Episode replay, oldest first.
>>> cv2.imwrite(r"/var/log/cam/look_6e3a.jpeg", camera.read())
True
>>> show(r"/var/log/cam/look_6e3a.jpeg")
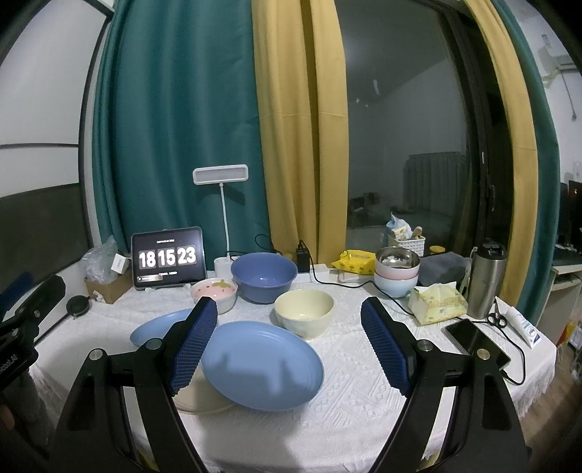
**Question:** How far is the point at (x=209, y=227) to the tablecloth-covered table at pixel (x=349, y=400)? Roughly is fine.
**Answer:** about 60 centimetres

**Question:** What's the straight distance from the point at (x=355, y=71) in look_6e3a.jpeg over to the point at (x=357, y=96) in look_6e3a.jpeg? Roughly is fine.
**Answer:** about 14 centimetres

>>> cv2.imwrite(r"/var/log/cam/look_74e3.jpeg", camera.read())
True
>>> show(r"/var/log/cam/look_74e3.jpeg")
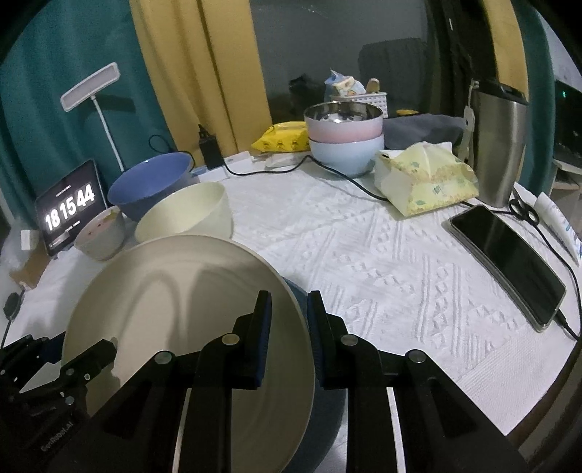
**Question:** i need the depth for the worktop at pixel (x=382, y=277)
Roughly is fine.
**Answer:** about 18 centimetres

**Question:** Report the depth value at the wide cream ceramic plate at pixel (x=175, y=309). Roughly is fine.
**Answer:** about 16 centimetres

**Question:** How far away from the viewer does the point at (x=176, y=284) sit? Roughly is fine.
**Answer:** about 17 centimetres

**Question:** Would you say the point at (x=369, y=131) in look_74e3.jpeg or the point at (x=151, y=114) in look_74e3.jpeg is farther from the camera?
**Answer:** the point at (x=151, y=114) in look_74e3.jpeg

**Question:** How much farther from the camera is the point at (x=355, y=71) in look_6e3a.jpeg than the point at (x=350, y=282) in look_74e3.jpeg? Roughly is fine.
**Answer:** 59 centimetres

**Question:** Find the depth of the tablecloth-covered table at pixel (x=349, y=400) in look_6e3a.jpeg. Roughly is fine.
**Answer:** about 25 centimetres

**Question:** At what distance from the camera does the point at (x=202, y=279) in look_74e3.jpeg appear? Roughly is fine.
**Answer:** about 16 centimetres

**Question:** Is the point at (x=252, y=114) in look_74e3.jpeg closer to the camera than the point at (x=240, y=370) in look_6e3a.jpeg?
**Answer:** no

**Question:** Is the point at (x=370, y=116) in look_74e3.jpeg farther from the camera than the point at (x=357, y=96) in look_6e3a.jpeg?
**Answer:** no

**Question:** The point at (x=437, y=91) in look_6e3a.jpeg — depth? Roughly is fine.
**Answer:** about 92 centimetres

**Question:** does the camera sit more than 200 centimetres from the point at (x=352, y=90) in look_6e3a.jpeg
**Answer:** no

